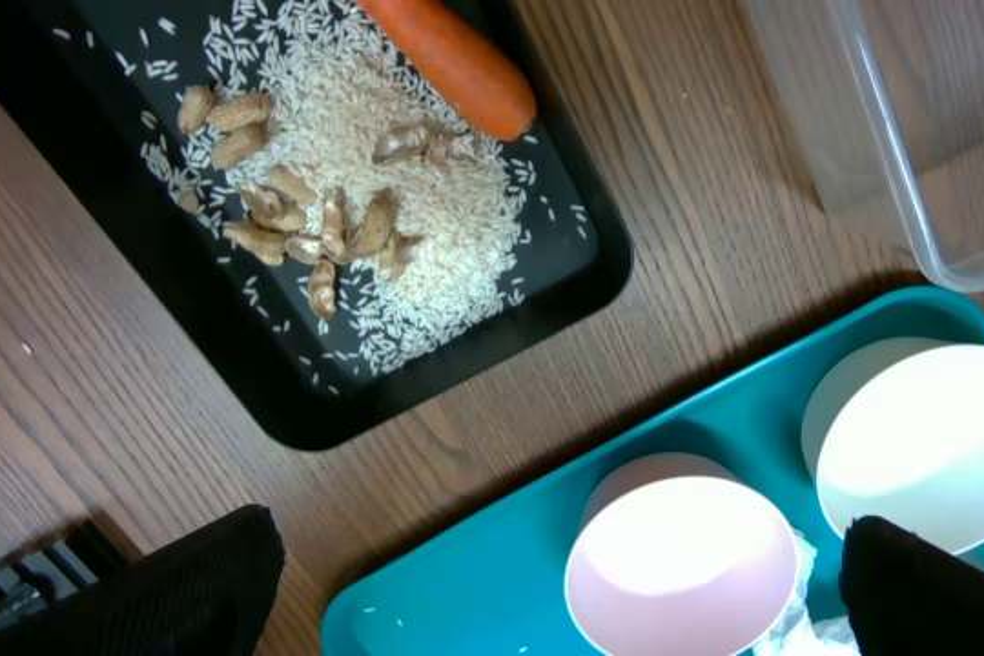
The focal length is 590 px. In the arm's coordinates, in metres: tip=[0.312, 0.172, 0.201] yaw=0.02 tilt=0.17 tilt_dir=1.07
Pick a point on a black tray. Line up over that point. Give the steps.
Black tray: at (57, 82)
Going straight down, the gripper lands at: (527, 269)
Error right in the image ≈ -0.194 m
Error up in the image ≈ 0.083 m
Image right, in the arm's axes = (cos(yaw), sin(yaw)) = (cos(0.02), sin(0.02)) = (1.000, 0.020)
Image up, in the arm's axes = (-sin(yaw), cos(yaw)) = (-0.020, 1.000)
Move = error right × image right + error up × image up = -0.194 × (1.000, 0.020) + 0.083 × (-0.020, 1.000) = (-0.196, 0.079) m
Target = tip + move = (0.312, 0.172) + (-0.196, 0.079) = (0.116, 0.251) m
Distance to move = √((-0.196)² + 0.079²) = 0.211 m
Lined up before moving (within 0.02 m)? 0.211 ≥ 0.02, so no
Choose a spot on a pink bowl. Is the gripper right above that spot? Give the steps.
Pink bowl: at (680, 567)
Going straight down, the gripper lands at: (527, 269)
Error right in the image ≈ 0.087 m
Error up in the image ≈ -0.179 m
Image right, in the arm's axes = (cos(yaw), sin(yaw)) = (cos(0.02), sin(0.02)) = (1.000, 0.020)
Image up, in the arm's axes = (-sin(yaw), cos(yaw)) = (-0.020, 1.000)
Move = error right × image right + error up × image up = 0.087 × (1.000, 0.020) + (-0.179) × (-0.020, 1.000) = (0.091, -0.177) m
Target = tip + move = (0.312, 0.172) + (0.091, -0.177) = (0.403, -0.005) m
Distance to move = √(0.091² + (-0.177)²) = 0.199 m
Lined up (within 0.02 m)? 0.199 ≥ 0.02, so no
